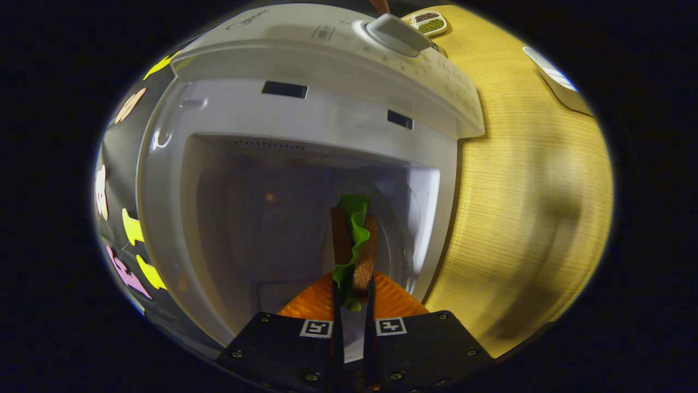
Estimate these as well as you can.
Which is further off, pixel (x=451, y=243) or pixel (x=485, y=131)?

pixel (x=451, y=243)

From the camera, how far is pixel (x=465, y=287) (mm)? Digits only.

135

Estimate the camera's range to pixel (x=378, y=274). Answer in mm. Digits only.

122

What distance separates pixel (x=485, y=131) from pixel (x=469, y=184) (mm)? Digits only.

66

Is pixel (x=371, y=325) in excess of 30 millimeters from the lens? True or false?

true

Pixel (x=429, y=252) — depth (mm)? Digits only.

138

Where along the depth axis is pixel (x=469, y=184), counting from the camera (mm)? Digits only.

145

